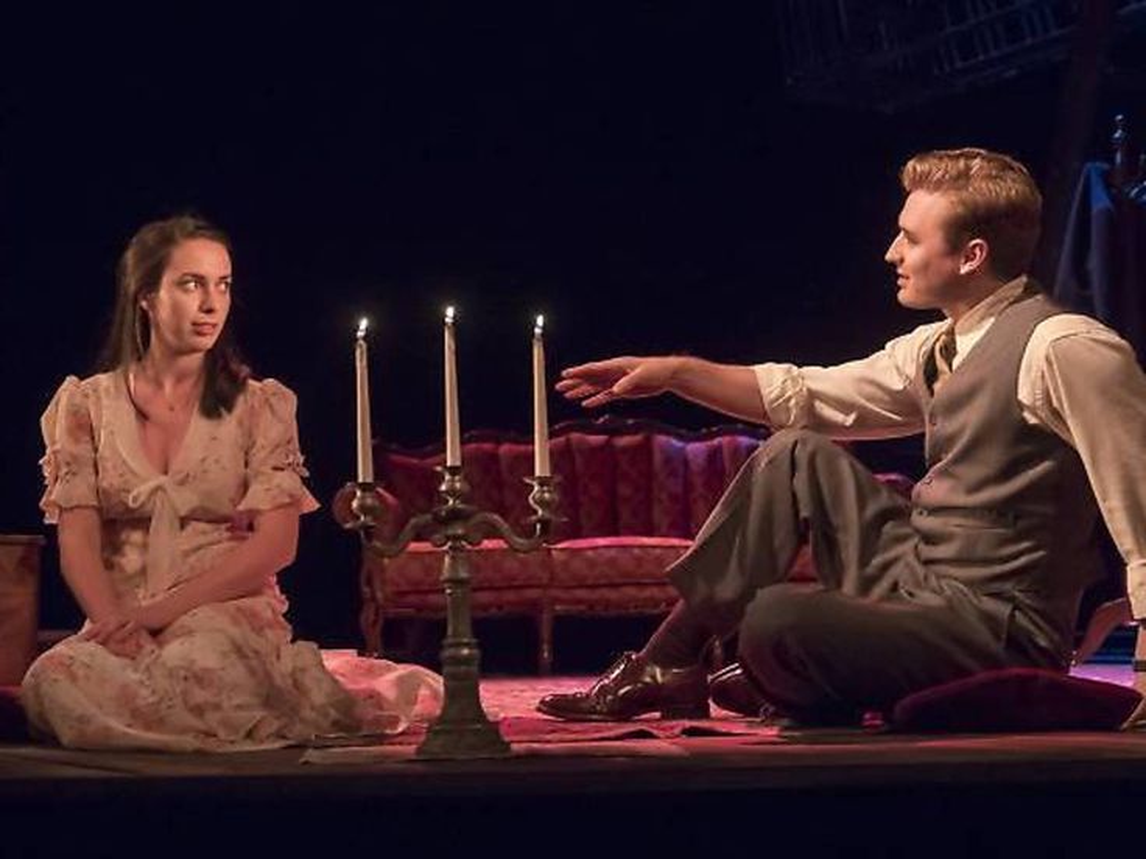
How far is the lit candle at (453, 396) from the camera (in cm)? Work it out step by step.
Opposite edges: (450, 305), (453, 467)
Actual span ≈ 22.7 cm
Span in pixels = sqrt((453 - 450)^2 + (467 - 305)^2) = 162 px
Focal length ≈ 3830 px
Depth = focal length * actual span / span in pixels = 3830 * 22.7 / 162 = 536.7 cm
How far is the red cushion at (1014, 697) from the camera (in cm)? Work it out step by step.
Opposite edges: (901, 700), (1142, 700)
Actual span ≈ 38.4 cm
Span in pixels = 1142 - 901 = 241 px
Depth = focal length * actual span / span in pixels = 3830 * 38.4 / 241 = 610.3 cm
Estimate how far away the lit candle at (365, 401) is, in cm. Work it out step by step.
Opposite edges: (364, 316), (365, 485)
Actual span ≈ 23.9 cm
Span in pixels = sqrt((365 - 364)^2 + (485 - 316)^2) = 169 px
Depth = focal length * actual span / span in pixels = 3830 * 23.9 / 169 = 541.6 cm
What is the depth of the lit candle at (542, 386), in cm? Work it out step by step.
Opposite edges: (540, 314), (543, 478)
Actual span ≈ 23.3 cm
Span in pixels = sqrt((543 - 540)^2 + (478 - 314)^2) = 164 px
Depth = focal length * actual span / span in pixels = 3830 * 23.3 / 164 = 544.1 cm
